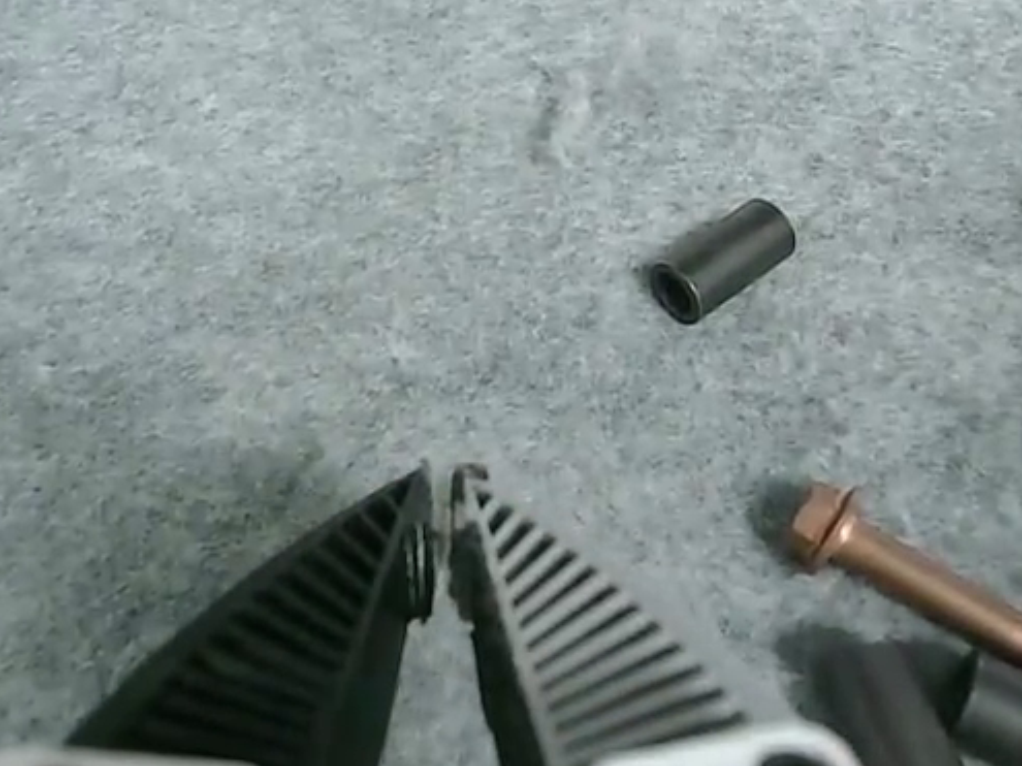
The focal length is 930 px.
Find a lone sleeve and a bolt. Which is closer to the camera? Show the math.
Lone sleeve: at (719, 259), depth ≈ 22.9 cm
Bolt: at (944, 599), depth ≈ 18.0 cm
Depths: 18.0 < 22.9
Closer to the camera: bolt
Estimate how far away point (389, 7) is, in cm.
33.1
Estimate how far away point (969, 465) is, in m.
0.205
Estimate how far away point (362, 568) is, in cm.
10.9
